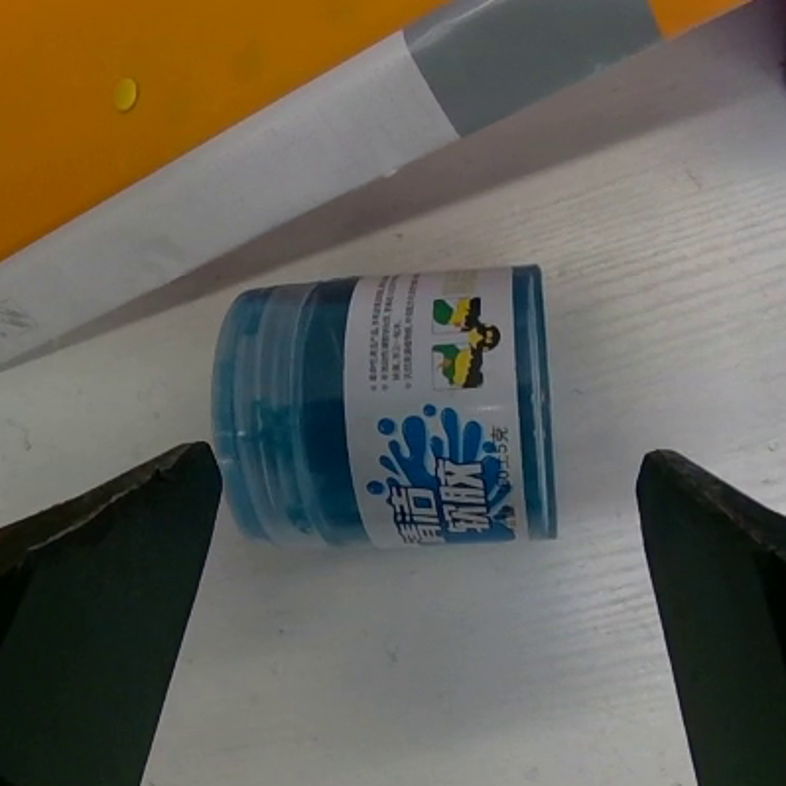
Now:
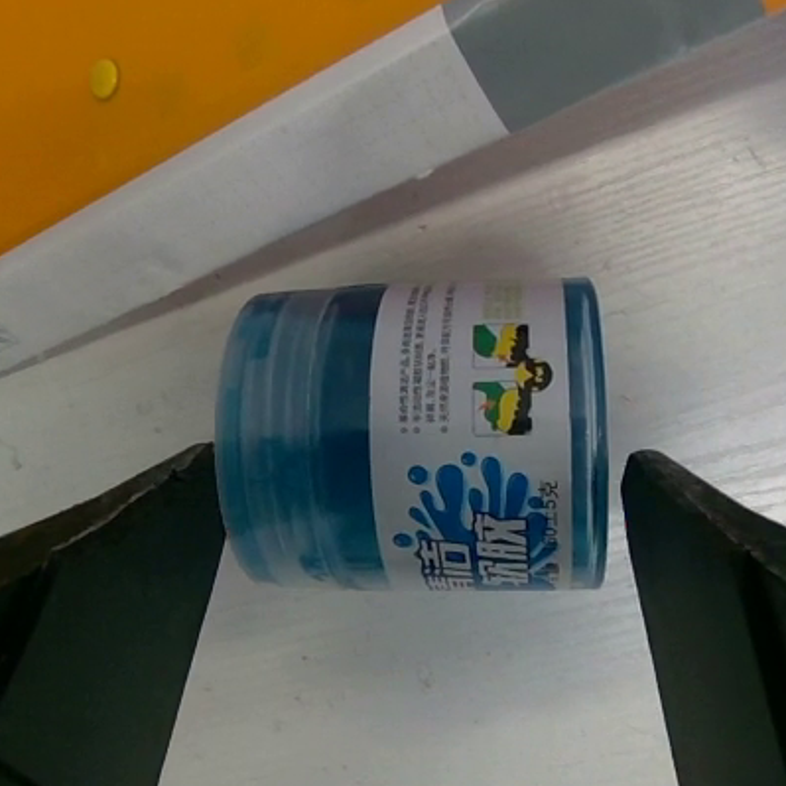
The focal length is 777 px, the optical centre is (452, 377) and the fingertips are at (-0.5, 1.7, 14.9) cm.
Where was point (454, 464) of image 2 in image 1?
[417, 415]
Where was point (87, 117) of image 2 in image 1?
[109, 127]
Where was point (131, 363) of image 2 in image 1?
[134, 353]
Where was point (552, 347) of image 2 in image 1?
[500, 316]
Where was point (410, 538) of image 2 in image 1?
[382, 485]
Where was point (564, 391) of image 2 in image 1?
[511, 353]
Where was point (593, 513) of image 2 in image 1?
[545, 468]
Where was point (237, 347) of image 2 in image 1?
[230, 327]
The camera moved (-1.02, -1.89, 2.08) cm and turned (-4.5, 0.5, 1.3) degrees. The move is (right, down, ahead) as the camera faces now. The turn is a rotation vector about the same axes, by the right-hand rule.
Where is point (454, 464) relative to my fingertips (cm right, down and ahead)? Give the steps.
In image 1: (417, 415)
Lens distortion: small
With the camera's turn undone = (417, 415) rotated by (4.5, -0.5, -1.3) degrees = (410, 355)
Parallax in y = 355 - 464 = -109 px
Pixels from centre = 355 - 377 = -22 px
Depth = (focal length · move down - pixels from centre · move ahead) / parallax = (777 · (-1.89) - (-22) · 2.08) / (-109) = (-1468.53 - (-45.76)) / (-109) = -1422.77 / (-109) = 13.1 cm
Right of the camera = (x - centre x) · depth / focal length = (454 - 452) · 13.1 / 777 = 0.0 cm
Down from the camera = (y - centre y) · depth / focal length = (464 - 377) · 13.1 / 777 = 1.5 cm
From the fingertips = (right, down, depth) - fingertips = (0.0, 1.5, 13.1) - (-0.5, 1.7, 14.9) = (0.5, -0.2, -1.8) cm
Is that point where the fingertips would close? maybe
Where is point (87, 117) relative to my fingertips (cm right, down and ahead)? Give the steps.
In image 1: (109, 127)
Lens distortion: small
With the camera's turn undone = (109, 127) rotated by (4.5, -0.5, -1.3) degrees = (84, 65)
Parallax in y = 65 - 117 = -52 px
Pixels from centre = 65 - 377 = -312 px
Depth = (focal length · move down - pixels from centre · move ahead) / parallax = (777 · (-1.89) - (-312) · 2.08) / (-52) = (-1468.53 - (-648.96)) / (-52) = -819.57 / (-52) = 15.8 cm
Right of the camera = (x - centre x) · depth / focal length = (87 - 452) · 15.8 / 777 = -7.4 cm
Down from the camera = (y - centre y) · depth / focal length = (117 - 377) · 15.8 / 777 = -5.3 cm
From the fingertips = (right, down, depth) - fingertips = (-7.4, -5.3, 15.8) - (-0.5, 1.7, 14.9) = (-6.9, -7.0, 0.9) cm
Is that point where the fingertips would close? no
